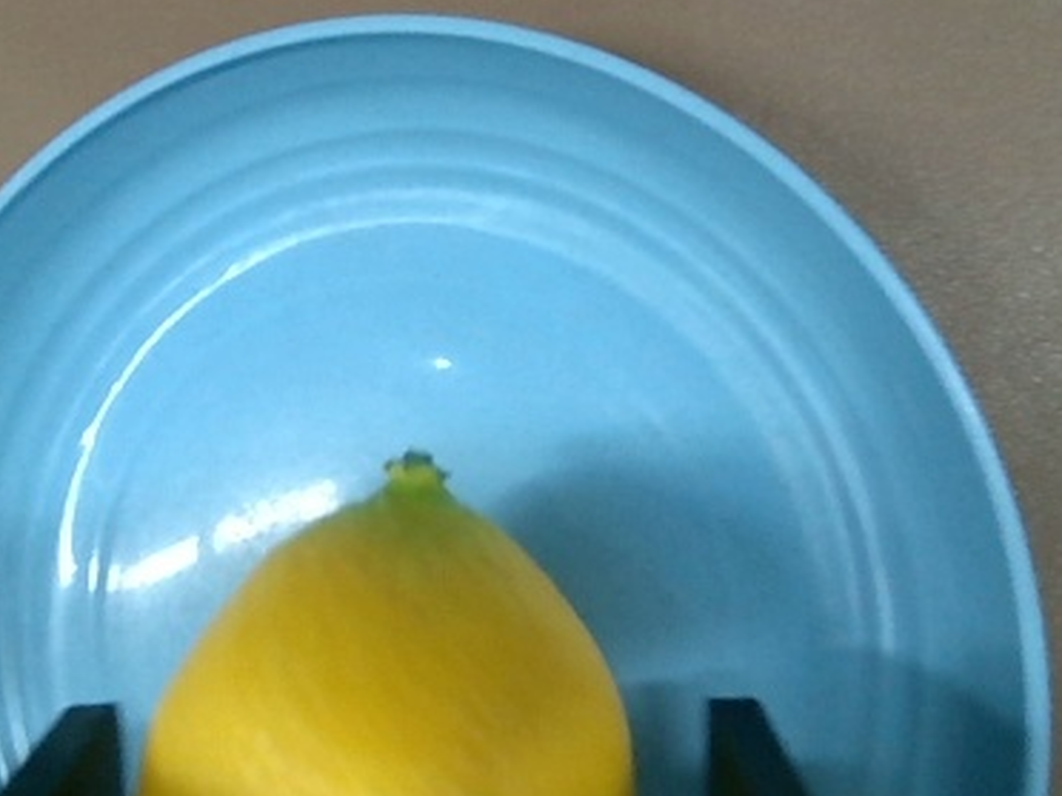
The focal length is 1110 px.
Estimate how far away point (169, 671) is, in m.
0.199
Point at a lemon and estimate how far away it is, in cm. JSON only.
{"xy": [381, 751], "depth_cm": 11.5}
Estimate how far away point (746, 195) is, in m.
0.161
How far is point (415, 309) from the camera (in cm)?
18.9
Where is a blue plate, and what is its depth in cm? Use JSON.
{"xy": [426, 261], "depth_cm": 18.8}
